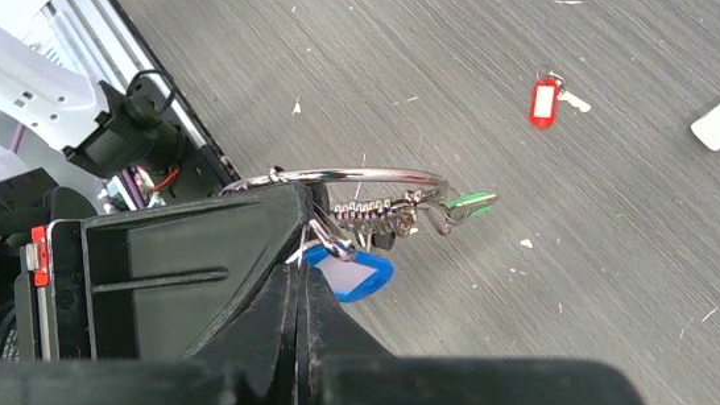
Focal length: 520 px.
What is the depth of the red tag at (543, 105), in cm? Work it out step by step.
Actual span: about 4.9 cm
Edge pixels: (541, 129), (547, 80)
Span in pixels = sqrt((547 - 541)^2 + (129 - 80)^2) = 49 px
Depth = focal length * actual span / span in pixels = 520 * 4.9 / 49 = 52.0 cm
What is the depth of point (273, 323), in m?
0.097
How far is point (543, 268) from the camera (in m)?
0.480
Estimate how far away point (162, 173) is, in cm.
61.7
